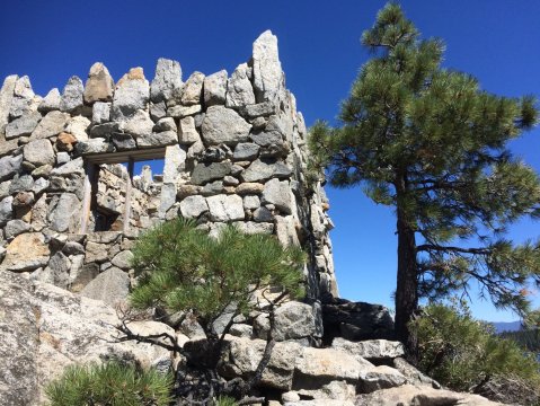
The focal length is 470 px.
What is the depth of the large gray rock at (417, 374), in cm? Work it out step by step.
Endpoints: (395, 358), (438, 388)
Real size ≈ 41.8 cm
Size in pixels = √((438 - 395)² + (388 - 358)²) = 52 px
Depth = focal length · real size / size in pixels = 470 · 41.8 / 52 = 377.8 cm
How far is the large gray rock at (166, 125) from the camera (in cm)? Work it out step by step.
Endpoints: (153, 127), (176, 125)
Real size ≈ 25.0 cm
Size in pixels = √((176 - 153)² + (127 - 125)²) = 23 px
Depth = focal length · real size / size in pixels = 470 · 25.0 / 23 = 510.9 cm
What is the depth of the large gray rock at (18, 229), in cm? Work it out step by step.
Endpoints: (4, 237), (29, 224)
Real size ≈ 30.8 cm
Size in pixels = √((29 - 4)² + (237 - 224)²) = 28 px
Depth = focal length · real size / size in pixels = 470 · 30.8 / 28 = 517.0 cm
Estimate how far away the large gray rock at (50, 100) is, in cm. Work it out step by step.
Endpoints: (52, 88), (52, 110)
Real size ≈ 26.1 cm
Size in pixels = 110 - 88 = 22 px
Depth = focal length · real size / size in pixels = 470 · 26.1 / 22 = 557.6 cm
